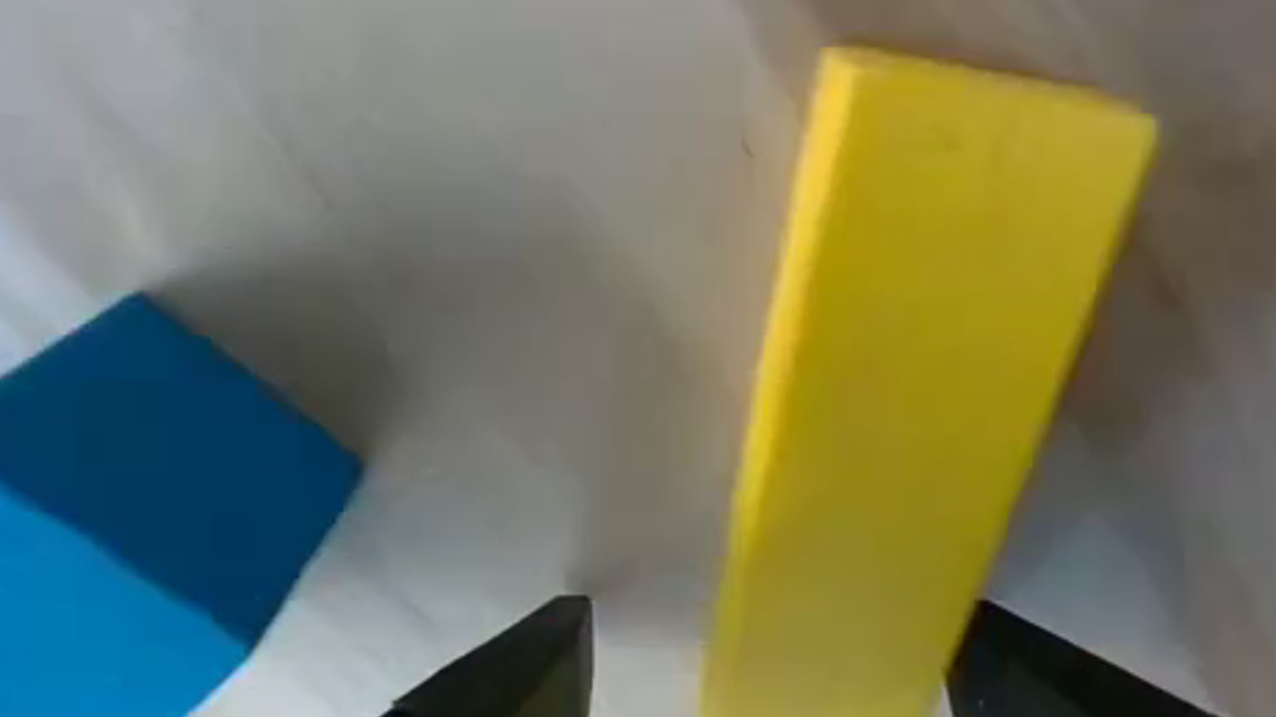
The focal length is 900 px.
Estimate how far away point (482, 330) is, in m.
0.089
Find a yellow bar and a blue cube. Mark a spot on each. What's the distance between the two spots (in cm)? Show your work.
Yellow bar: pixel (923, 397), depth ≈ 7.8 cm
Blue cube: pixel (76, 546), depth ≈ 7.1 cm
Offset across the image ≈ 7.0 cm
Depth offset = 7.8 - 7.1 = 0.7 cm
Total distance = √(offset across the image² + depth offset²) = √(7.0² + 0.7²) = 7.0 cm
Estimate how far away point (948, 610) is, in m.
0.089
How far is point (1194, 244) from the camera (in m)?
0.083
